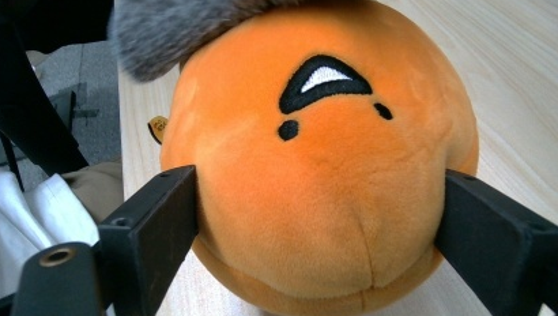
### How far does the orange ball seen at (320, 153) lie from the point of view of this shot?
~69 mm

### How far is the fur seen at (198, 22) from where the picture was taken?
~108 mm

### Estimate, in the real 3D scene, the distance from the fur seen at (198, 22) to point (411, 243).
~101 mm

